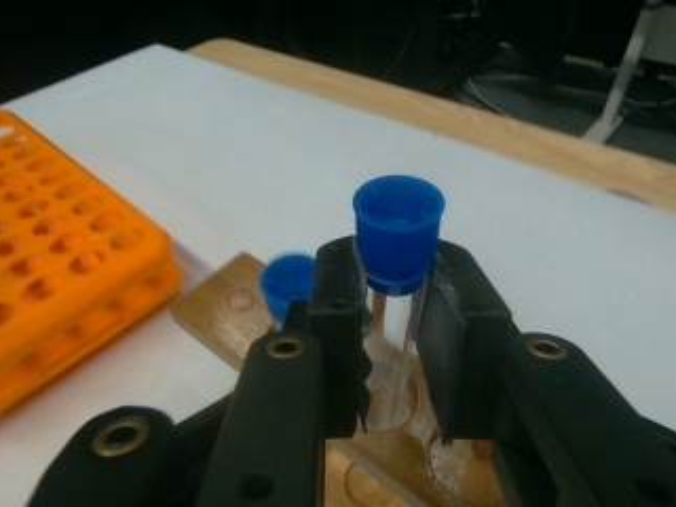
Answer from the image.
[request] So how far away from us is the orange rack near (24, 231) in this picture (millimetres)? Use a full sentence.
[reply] The distance from the camera to the orange rack near (24, 231) is 248 millimetres.
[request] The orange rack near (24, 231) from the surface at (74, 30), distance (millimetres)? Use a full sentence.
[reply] The distance separating the orange rack near (24, 231) and the surface at (74, 30) is roughly 1063 millimetres.
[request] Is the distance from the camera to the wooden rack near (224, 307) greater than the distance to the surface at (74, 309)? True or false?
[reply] False
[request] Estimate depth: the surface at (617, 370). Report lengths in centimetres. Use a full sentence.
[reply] The estimated depth of the surface at (617, 370) from the camera is 22.4 centimetres.
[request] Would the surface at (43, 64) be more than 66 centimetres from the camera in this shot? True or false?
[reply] True
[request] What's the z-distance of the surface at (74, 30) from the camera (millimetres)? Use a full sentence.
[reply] The surface at (74, 30) lies at roughly 1070 millimetres from the camera.
